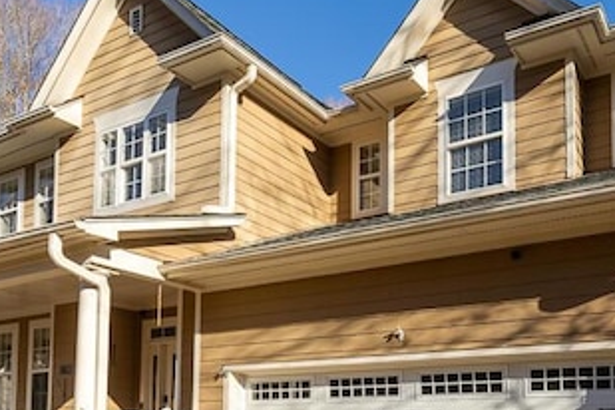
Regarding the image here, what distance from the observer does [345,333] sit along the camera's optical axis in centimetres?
915

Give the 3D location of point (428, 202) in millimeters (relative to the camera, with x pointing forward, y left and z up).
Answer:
(10879, -1709, 42)

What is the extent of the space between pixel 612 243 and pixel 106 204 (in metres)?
7.79

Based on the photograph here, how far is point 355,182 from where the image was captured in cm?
1252

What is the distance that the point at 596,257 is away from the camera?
7404 mm

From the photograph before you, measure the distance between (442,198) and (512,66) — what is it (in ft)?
6.58

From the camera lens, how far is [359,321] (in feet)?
29.7

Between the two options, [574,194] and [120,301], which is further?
[120,301]

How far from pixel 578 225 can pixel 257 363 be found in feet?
14.5

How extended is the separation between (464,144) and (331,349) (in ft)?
11.5

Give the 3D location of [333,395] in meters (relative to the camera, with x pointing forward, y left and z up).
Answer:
(9.29, -0.32, -2.27)

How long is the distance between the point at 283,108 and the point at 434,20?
2569 millimetres

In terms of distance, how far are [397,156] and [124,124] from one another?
4.27m

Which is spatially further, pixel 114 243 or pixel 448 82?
pixel 448 82

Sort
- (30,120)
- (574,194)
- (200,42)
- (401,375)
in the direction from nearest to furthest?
(574,194) < (401,375) < (200,42) < (30,120)

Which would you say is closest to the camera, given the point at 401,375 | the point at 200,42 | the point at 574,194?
the point at 574,194

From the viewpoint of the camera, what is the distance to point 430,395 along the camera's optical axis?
8.43 meters

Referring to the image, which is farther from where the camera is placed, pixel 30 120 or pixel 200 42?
pixel 30 120

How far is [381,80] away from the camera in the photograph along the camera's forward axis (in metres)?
11.1

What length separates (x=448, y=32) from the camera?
11.4 metres

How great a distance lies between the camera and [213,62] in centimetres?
1087

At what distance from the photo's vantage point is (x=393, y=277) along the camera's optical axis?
8.86 metres

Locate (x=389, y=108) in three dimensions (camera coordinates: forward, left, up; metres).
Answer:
(11.58, -1.22, 1.42)
